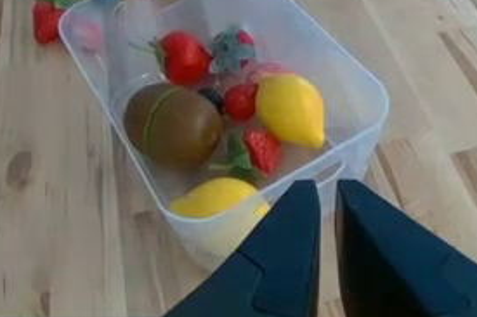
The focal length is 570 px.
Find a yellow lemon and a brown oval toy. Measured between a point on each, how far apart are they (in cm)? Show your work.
Yellow lemon: at (288, 97), depth ~ 33.1 cm
Brown oval toy: at (172, 120), depth ~ 35.5 cm
Difference across the image ~ 7.4 cm
Depth difference = 35.5 - 33.1 = 2.4 cm
Straight-line distance = sqrt(difference across the image**2 + depth difference**2) = sqrt(7.4**2 + 2.4**2) = 7.8 cm
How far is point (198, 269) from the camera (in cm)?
34.2
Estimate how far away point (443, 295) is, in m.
0.063
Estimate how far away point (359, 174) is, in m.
0.330
